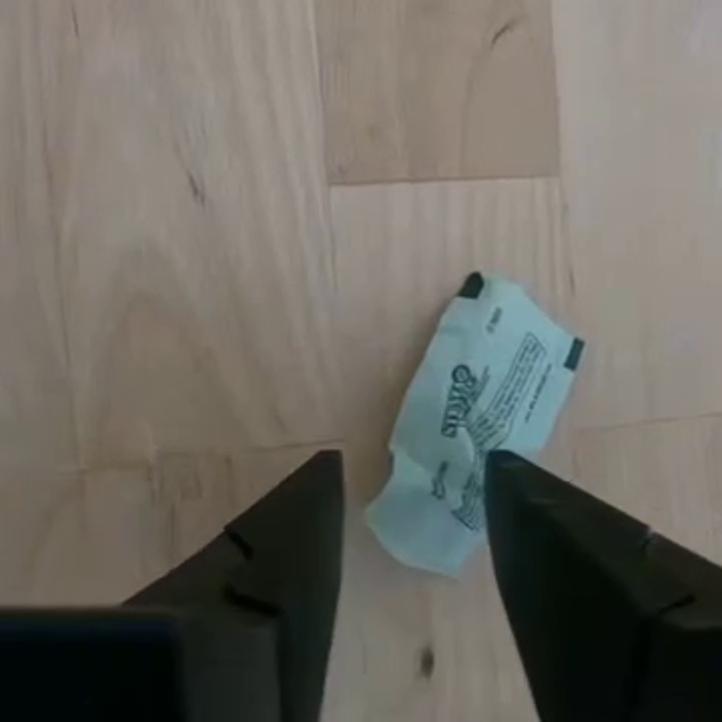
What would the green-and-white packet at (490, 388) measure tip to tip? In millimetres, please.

58 millimetres

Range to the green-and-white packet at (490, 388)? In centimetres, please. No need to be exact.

13 centimetres

